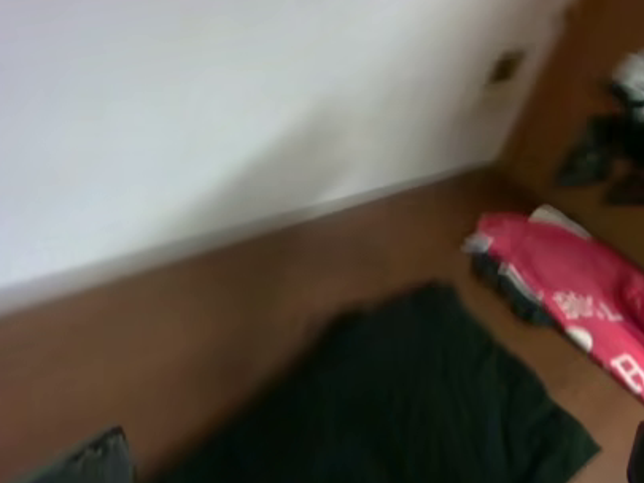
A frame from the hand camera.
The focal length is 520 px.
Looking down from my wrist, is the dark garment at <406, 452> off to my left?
no

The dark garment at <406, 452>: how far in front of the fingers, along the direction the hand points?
Roughly 31.3 centimetres.

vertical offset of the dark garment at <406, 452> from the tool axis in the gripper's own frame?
Down 31.9 centimetres.

